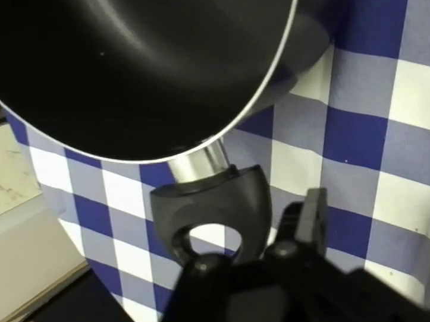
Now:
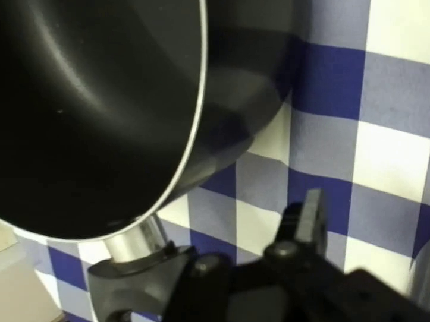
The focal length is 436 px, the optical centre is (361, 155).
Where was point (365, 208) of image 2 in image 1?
[399, 143]
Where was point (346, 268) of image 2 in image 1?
[377, 202]
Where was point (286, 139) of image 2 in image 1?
[327, 78]
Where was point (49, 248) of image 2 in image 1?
[75, 196]
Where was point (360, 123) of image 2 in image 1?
[399, 62]
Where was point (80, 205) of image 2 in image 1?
[138, 134]
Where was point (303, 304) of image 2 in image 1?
on the gripper
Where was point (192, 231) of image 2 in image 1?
hidden
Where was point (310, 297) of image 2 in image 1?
on the gripper
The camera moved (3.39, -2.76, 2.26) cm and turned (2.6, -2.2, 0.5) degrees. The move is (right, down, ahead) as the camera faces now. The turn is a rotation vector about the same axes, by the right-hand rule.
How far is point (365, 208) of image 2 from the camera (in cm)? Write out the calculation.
Same point in image 1: (399, 143)
Lens distortion: small
With the camera's turn undone = (399, 143) rotated by (-2.6, 2.2, -0.5) degrees = (416, 162)
Shift in x = 416 − 365 = 51 px
Pixels from centre = 416 − 361 = 55 px
Depth = (focal length × move right − pixels from centre × move ahead) ÷ shift = (436 × 3.39 − 55 × 2.26) ÷ 51 = (1478.04 − 124.3) ÷ 51 = 1353.74 ÷ 51 = 26.5 cm
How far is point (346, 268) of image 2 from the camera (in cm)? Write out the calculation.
Same point in image 1: (377, 202)
Lens distortion: small
With the camera's turn undone = (377, 202) rotated by (-2.6, 2.2, -0.5) degrees = (394, 222)
Shift in x = 394 − 346 = 48 px
Pixels from centre = 394 − 361 = 33 px
Depth = (focal length × move right − pixels from centre × move ahead) ÷ shift = (436 × 3.39 − 33 × 2.26) ÷ 48 = (1478.04 − 74.58) ÷ 48 = 1403.46 ÷ 48 = 29.2 cm
